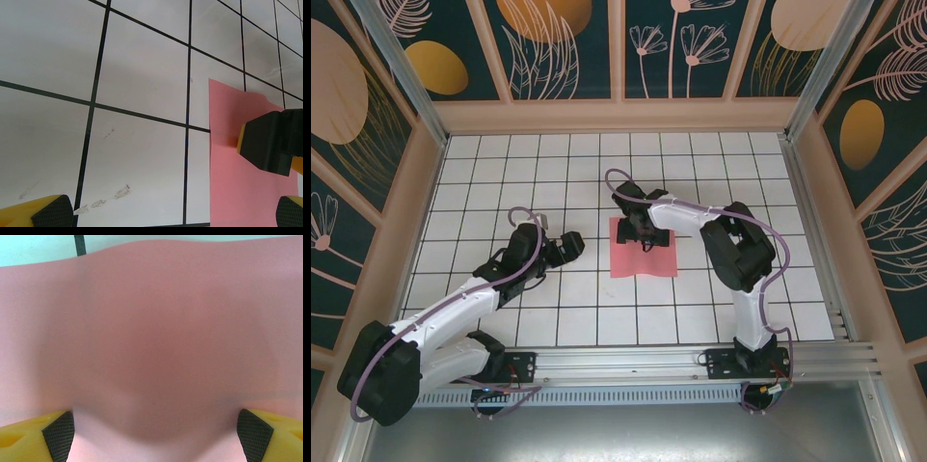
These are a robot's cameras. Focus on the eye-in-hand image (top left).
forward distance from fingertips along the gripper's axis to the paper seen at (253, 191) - 13.6 centimetres
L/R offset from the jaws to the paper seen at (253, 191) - right by 10.1 centimetres
